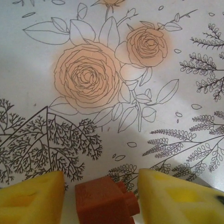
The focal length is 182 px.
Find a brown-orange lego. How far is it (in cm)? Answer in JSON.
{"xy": [103, 203], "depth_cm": 6.9}
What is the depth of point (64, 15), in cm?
10.6
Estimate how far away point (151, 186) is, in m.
0.072
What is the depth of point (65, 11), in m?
0.106
